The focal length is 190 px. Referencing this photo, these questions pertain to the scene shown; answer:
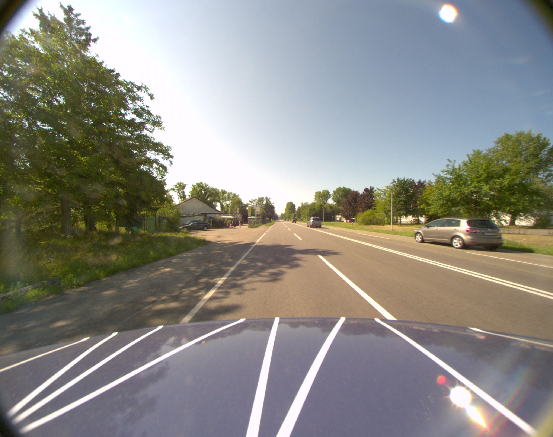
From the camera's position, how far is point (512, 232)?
7.42m

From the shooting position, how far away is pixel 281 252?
950 centimetres

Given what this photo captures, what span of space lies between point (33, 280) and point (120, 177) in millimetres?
10129

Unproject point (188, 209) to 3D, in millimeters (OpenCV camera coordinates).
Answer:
(-24064, -3146, 52209)

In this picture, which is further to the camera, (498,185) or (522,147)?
(522,147)

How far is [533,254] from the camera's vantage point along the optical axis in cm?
711

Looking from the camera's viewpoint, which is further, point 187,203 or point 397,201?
point 187,203

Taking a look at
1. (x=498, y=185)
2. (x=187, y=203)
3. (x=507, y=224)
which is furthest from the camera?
(x=187, y=203)

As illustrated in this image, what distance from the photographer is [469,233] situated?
8.99m

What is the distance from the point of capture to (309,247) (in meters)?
10.7

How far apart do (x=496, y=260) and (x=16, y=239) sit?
72.7 ft

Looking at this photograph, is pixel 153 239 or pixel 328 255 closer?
pixel 328 255

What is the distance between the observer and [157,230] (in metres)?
21.1

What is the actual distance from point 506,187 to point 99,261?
98.2 ft

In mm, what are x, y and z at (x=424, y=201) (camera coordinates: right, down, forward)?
(23974, -3065, 31618)

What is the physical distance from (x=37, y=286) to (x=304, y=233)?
18501mm

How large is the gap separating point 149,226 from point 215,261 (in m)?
16.3

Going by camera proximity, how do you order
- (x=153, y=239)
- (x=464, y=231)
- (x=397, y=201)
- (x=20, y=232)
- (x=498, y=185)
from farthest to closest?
1. (x=397, y=201)
2. (x=498, y=185)
3. (x=153, y=239)
4. (x=20, y=232)
5. (x=464, y=231)

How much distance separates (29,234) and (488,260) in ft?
76.4

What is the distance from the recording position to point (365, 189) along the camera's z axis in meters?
52.6

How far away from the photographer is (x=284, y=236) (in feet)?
58.4

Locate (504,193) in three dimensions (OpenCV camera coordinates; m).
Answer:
(21.27, -2.60, 18.24)

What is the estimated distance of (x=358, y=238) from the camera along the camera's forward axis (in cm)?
1532
